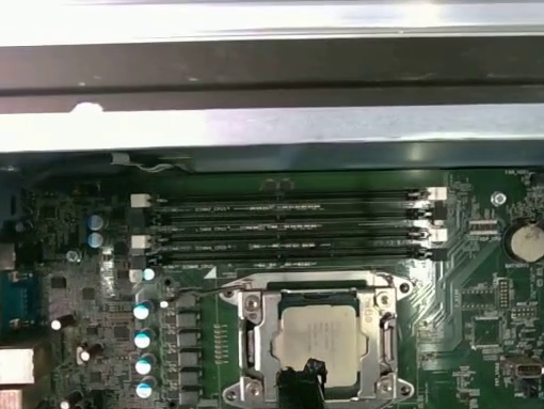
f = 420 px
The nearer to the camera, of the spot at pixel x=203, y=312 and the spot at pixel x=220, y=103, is the spot at pixel x=220, y=103.
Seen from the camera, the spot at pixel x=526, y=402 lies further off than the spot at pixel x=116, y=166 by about 0.033 m.
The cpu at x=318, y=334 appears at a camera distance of 0.218 m.
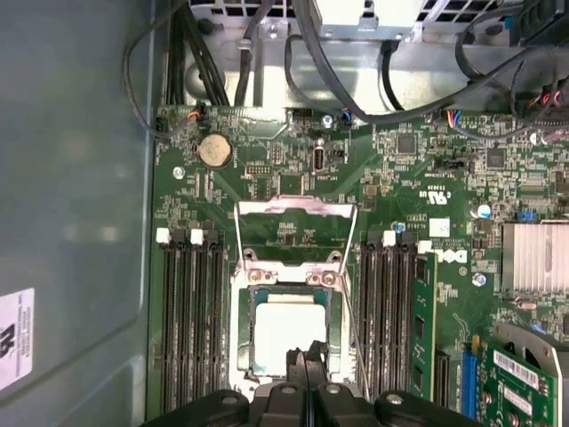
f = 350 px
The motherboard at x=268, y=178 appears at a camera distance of 0.228 m.
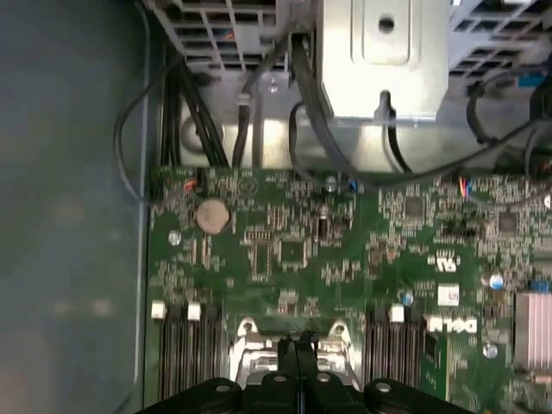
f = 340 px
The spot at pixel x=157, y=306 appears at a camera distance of 0.192 m.
